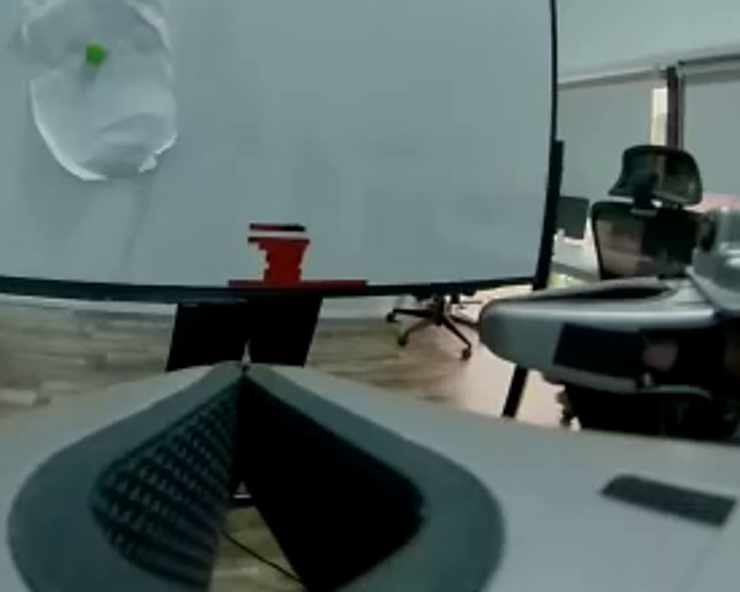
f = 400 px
<question>camera to the sheet near [100, 76] distance pls</question>
<answer>Approximately 0.407 meters.</answer>
<question>Estimate the distance between the camera and point [76, 275].</question>
<answer>Roughly 0.486 meters.</answer>
<question>Please verify whether the lens is less than 1.2 meters from point [394, 259]. Yes or no?</question>
<answer>yes</answer>
